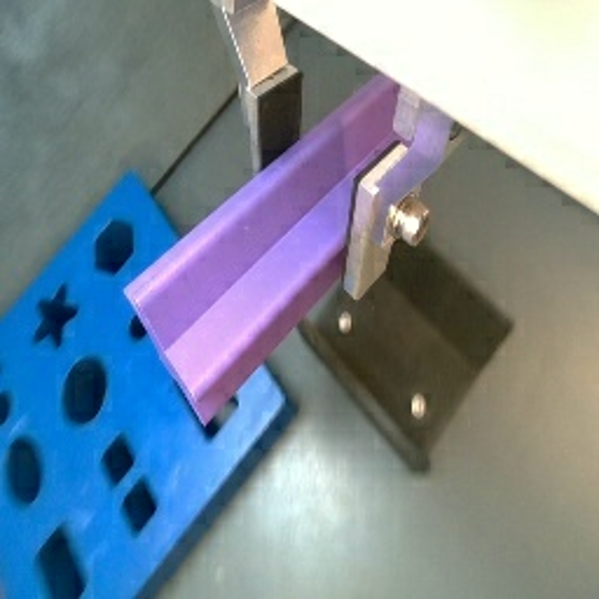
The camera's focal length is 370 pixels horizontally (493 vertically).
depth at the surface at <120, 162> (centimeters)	37.2
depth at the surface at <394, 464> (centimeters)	28.2
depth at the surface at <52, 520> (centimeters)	27.6
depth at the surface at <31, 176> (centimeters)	34.6
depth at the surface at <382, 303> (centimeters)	30.8
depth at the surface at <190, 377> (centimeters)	11.1
